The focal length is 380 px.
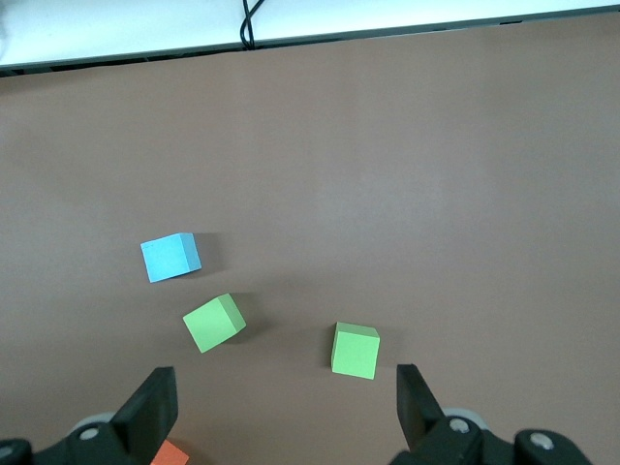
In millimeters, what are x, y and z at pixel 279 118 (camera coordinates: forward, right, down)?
(595, -52, -183)

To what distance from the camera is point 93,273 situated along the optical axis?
1.977 feet

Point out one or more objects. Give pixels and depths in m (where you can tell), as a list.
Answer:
- light blue block (170,257): 0.534 m
- orange-red block (169,453)

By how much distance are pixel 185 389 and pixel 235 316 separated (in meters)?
0.16

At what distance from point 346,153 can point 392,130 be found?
82 millimetres

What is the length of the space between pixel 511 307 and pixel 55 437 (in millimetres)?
755

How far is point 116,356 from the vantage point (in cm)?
60.0

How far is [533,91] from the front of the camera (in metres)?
0.58

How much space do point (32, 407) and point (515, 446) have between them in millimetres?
748

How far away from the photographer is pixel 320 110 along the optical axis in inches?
23.36

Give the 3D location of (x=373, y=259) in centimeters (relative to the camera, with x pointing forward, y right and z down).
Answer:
(58.9, 9.6, 3.9)

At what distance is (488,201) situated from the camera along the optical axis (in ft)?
1.92

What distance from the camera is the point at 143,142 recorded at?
602mm

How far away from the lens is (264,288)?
59.4 centimetres

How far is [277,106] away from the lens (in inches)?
23.44
